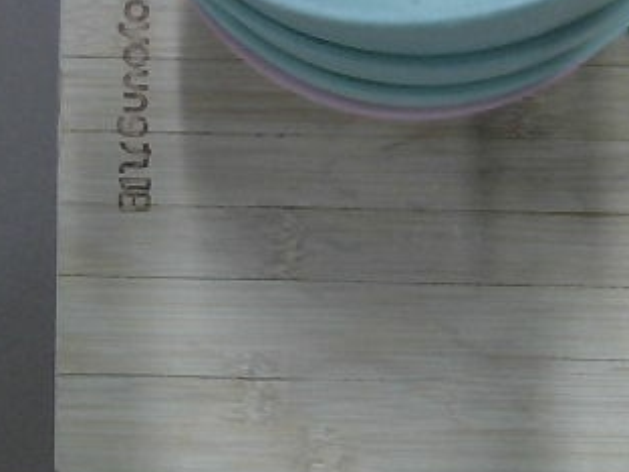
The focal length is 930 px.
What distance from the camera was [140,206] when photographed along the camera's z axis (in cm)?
28.9

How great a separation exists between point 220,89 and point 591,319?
0.135 metres

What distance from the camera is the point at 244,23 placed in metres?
0.207

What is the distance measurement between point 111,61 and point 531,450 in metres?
0.178

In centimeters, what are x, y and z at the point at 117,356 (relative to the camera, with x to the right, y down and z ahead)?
(-6.2, 3.8, 28.7)

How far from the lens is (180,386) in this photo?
28.8 centimetres

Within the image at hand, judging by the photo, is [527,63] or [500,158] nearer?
[527,63]

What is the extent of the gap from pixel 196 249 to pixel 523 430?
0.116 m

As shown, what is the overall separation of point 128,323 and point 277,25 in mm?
125

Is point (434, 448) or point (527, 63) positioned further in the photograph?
point (434, 448)

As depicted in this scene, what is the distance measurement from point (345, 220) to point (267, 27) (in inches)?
3.95

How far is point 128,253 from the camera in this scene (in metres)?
0.289

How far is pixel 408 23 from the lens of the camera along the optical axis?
17.0cm

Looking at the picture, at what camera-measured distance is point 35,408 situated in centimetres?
30.0

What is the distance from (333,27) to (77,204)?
5.36 inches

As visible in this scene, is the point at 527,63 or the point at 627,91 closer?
the point at 527,63

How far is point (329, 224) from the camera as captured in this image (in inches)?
11.45

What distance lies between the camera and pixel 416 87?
0.212m

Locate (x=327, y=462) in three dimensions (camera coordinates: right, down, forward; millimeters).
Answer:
(4, 71, 288)

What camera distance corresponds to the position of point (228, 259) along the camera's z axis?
289 millimetres

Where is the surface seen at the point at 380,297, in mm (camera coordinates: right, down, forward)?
(20, 19, 291)
